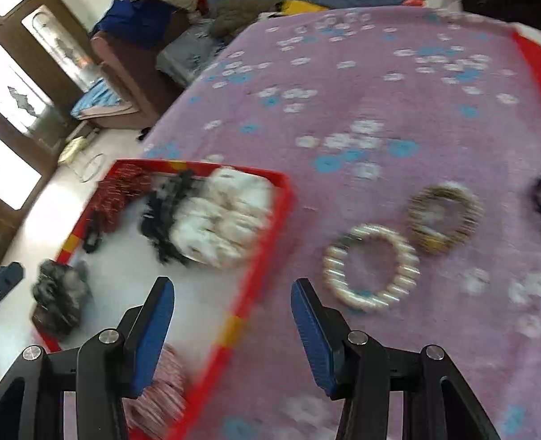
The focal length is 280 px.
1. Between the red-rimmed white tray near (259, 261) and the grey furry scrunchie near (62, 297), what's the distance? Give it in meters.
About 0.229 meters, straight-line.
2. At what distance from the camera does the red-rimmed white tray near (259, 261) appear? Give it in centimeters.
That's 20.4 centimeters.
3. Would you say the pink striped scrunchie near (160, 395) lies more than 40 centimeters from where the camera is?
No.
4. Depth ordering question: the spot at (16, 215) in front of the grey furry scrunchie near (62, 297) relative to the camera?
No.
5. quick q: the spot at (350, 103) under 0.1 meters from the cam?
No.
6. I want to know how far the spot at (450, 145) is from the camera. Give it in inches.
Maybe 8.7 inches.
